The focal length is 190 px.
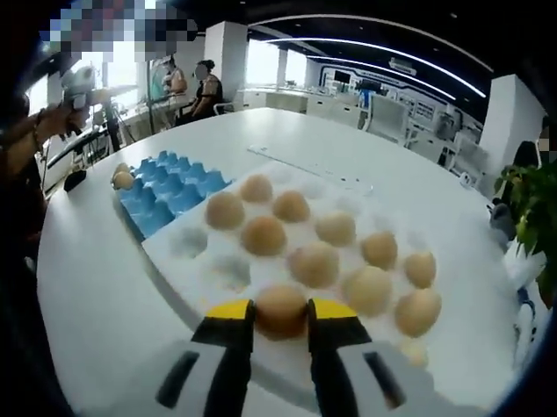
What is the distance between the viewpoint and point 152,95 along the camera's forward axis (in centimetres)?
120.6

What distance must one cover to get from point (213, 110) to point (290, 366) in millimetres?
2211

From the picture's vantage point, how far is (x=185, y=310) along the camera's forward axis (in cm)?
14.0

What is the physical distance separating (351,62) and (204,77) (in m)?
4.254

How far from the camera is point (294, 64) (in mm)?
4446

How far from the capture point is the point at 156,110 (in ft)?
4.367

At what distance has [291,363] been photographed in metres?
0.096

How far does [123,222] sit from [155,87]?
1802 millimetres

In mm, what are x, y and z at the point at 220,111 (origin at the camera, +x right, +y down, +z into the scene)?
(-676, -1121, 1847)

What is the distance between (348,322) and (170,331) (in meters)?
0.149

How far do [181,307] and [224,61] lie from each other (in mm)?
4470

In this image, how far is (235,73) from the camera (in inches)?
131.07

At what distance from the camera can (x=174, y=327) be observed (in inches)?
4.79

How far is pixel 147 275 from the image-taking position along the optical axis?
0.526ft

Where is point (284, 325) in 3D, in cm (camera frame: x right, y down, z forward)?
(0.3, 7.2, 9.7)

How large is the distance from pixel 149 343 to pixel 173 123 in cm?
218.1

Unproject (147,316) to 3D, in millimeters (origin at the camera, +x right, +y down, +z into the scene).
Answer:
(-128, 103, 121)

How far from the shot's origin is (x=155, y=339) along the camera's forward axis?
10.5 cm
